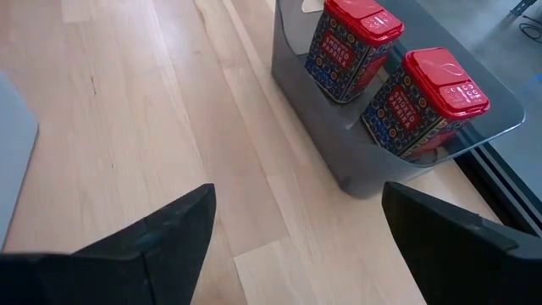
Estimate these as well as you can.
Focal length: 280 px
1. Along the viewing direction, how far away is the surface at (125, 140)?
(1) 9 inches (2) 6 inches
(1) 9 inches
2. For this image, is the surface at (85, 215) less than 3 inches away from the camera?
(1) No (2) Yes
(1) No
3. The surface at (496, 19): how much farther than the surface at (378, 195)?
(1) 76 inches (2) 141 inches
(1) 76 inches
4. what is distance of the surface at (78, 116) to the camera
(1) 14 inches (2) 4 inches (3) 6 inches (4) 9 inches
(4) 9 inches
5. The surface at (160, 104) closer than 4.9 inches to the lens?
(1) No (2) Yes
(1) No
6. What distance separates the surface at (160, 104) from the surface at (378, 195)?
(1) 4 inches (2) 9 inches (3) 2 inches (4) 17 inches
(2) 9 inches
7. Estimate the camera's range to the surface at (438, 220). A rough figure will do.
3 inches
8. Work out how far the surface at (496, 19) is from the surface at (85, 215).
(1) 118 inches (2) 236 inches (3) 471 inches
(1) 118 inches
